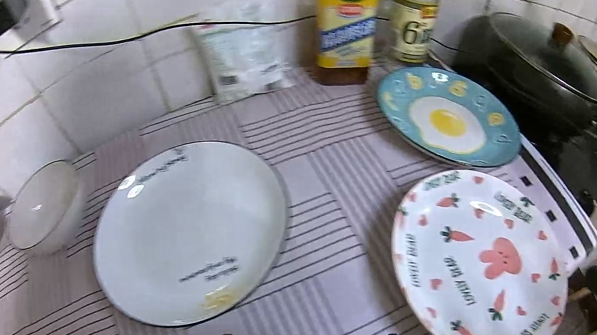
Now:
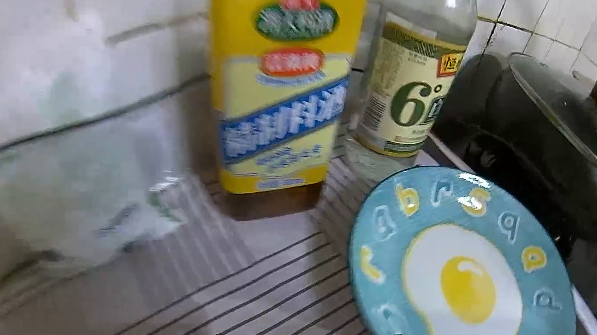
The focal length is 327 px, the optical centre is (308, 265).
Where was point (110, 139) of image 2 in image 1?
[272, 33]
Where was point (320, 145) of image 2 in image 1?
[365, 46]
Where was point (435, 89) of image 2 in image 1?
[422, 24]
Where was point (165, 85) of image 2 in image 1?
[292, 18]
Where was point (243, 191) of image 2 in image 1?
[329, 66]
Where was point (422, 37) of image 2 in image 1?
[411, 0]
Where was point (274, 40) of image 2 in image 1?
[343, 0]
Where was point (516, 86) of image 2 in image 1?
[493, 32]
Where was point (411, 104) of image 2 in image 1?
[411, 32]
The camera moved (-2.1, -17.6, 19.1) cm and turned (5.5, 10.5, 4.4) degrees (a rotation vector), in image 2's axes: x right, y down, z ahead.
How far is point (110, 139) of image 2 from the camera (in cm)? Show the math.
Match in image 1: (272, 33)
Lens distortion: too large to triangulate
Depth ≈ 13.6 cm
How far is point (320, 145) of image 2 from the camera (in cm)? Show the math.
Match in image 1: (365, 46)
Lens distortion: too large to triangulate
Depth ≈ 18.4 cm
